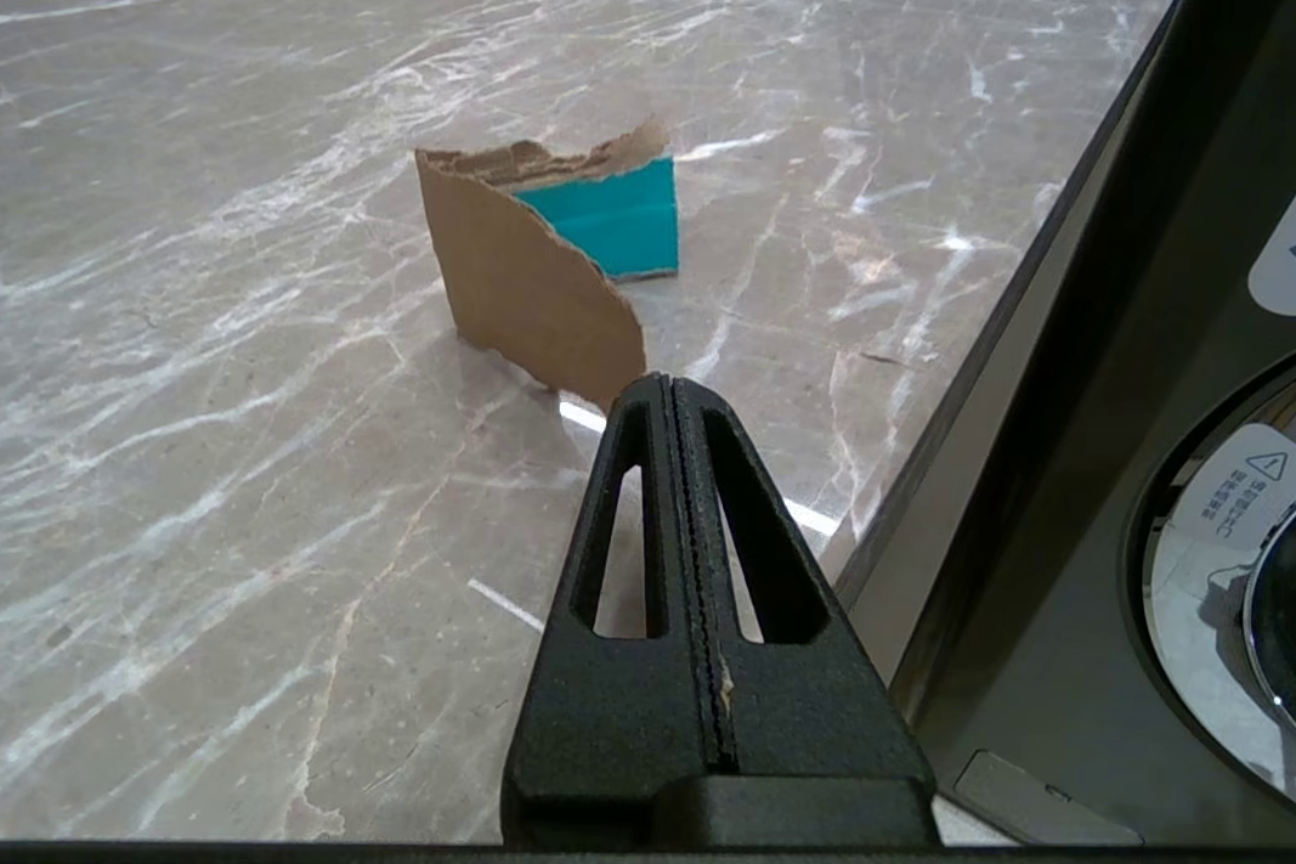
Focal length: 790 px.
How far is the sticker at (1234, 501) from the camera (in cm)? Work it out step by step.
Physical size ≈ 8.8 cm
Edge pixels: (1200, 539), (1290, 441)
Apparent size = √((1290 − 1200)² + (539 − 441)²) = 133 px
Distance from the camera = focal length × physical size ÷ apparent size = 790 × 8.8 ÷ 133 = 52.3 cm
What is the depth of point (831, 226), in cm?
22.3
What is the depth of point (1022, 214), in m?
0.22
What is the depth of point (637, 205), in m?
0.18
